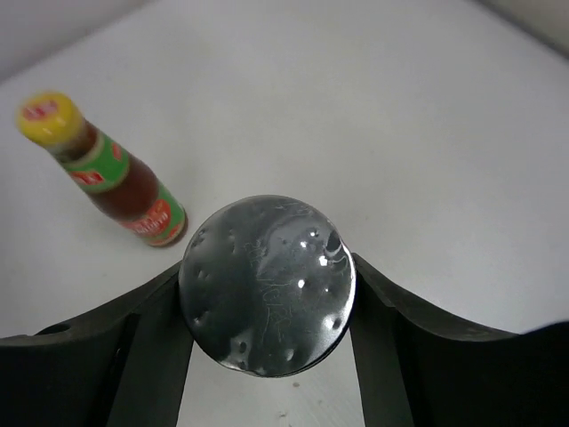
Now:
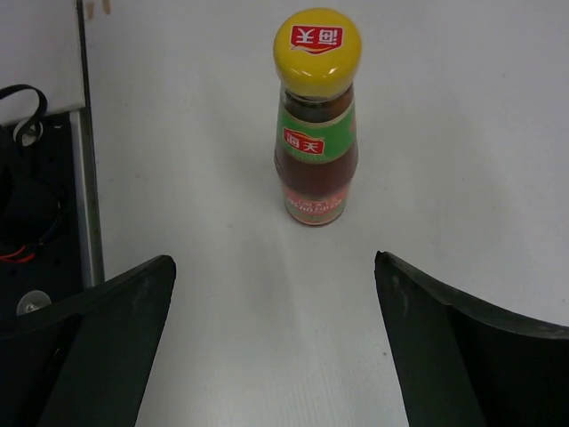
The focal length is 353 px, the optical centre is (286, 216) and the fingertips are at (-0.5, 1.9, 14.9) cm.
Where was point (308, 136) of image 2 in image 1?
[84, 172]
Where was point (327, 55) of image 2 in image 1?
[52, 117]
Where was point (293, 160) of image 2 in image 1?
[94, 194]
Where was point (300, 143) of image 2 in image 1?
[84, 179]
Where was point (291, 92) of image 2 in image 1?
[52, 151]
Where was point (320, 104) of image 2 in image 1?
[71, 148]
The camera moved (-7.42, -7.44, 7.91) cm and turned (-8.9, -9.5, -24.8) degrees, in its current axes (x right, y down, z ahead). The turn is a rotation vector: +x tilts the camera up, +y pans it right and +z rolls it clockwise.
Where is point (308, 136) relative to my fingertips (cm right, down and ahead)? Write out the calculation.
Match in image 1: (84, 172)
Lens distortion: small
Corrected for the turn = (84, 172) rotated by (8.9, 9.5, 24.8) degrees = (193, 54)
Disparity in x = 193 - 308 = -115 px
Pixels from centre = 193 - 286 = -93 px
Depth = (focal length · move right - pixels from centre · move ahead) / disparity = (353 · (-7.42) - (-93) · 7.91) / (-115) = (-2619.26 - (-735.63)) / (-115) = -1883.63 / (-115) = 16.4 cm
Right of the camera = (x - centre x) · depth / focal length = (308 - 286) · 16.4 / 353 = 1.0 cm
Down from the camera = (y - centre y) · depth / focal length = (136 - 216) · 16.4 / 353 = -3.7 cm
Offset = (right, down, depth) - fingertips = (1.0, -3.7, 16.4) - (-0.5, 1.9, 14.9) = (1.5, -5.6, 1.5) cm
Would the fingertips close on that exact spot? no
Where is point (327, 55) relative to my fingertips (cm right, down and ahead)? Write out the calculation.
Match in image 1: (52, 117)
Lens distortion: small
Corrected for the turn = (52, 117) rotated by (8.9, 9.5, 24.8) degrees = (185, -12)
Disparity in x = 185 - 327 = -142 px
Pixels from centre = 185 - 286 = -101 px
Depth = (focal length · move right - pixels from centre · move ahead) / disparity = (353 · (-7.42) - (-101) · 7.91) / (-142) = (-2619.26 - (-798.91)) / (-142) = -1820.35 / (-142) = 12.8 cm
Right of the camera = (x - centre x) · depth / focal length = (327 - 286) · 12.8 / 353 = 1.5 cm
Down from the camera = (y - centre y) · depth / focal length = (55 - 216) · 12.8 / 353 = -5.8 cm
Offset = (right, down, depth) - fingertips = (1.5, -5.8, 12.8) - (-0.5, 1.9, 14.9) = (2.0, -7.7, -2.1) cm
Would the fingertips close on that exact spot? no
